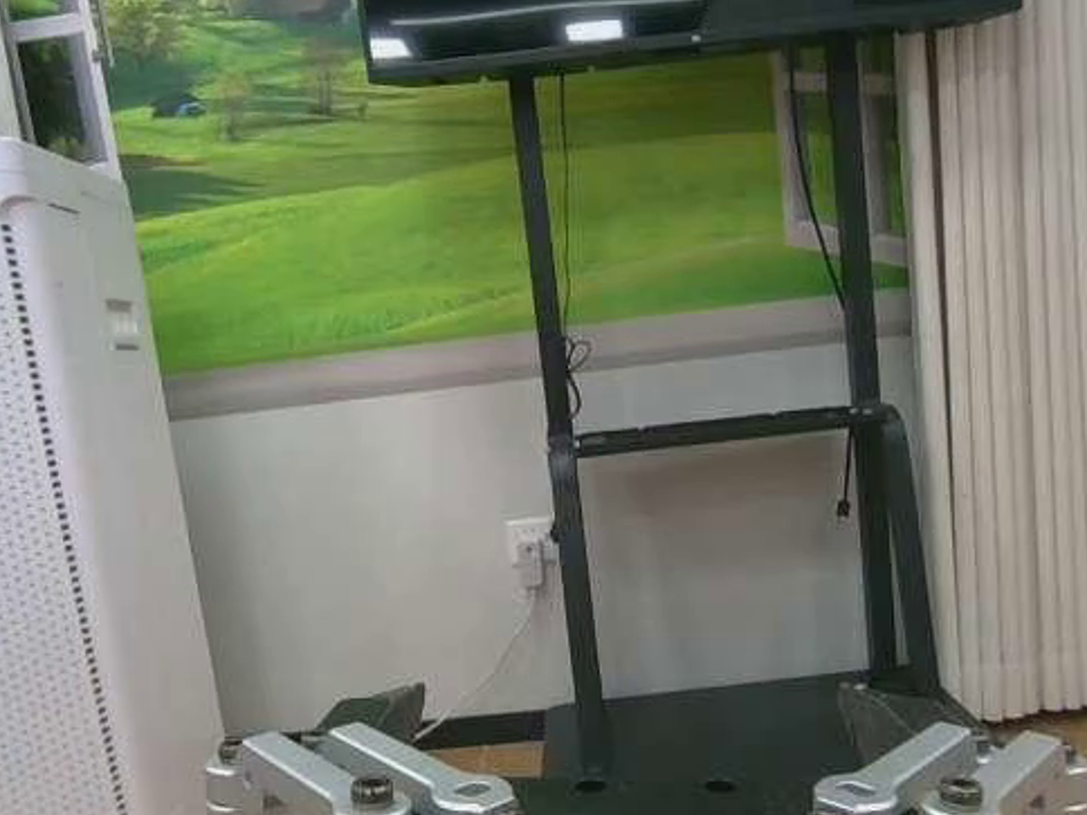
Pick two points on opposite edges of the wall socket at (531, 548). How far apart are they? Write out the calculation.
Actual size ≈ 12.5 cm
Endpoints: (527, 520), (537, 587)
Size in the image = √((537 - 527)² + (587 - 520)²) = 68 px
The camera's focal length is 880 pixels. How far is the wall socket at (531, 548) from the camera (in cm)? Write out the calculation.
Distance = focal length · actual size / size in the image = 880 · 12.5 / 68 = 161.8 cm
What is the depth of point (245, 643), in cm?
169.2
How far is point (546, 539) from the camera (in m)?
1.628
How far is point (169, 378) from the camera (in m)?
1.601
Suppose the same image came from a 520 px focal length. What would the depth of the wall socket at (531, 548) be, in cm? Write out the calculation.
Distance = focal length · actual size / size in the image = 520 · 12.5 / 68 = 95.6 cm
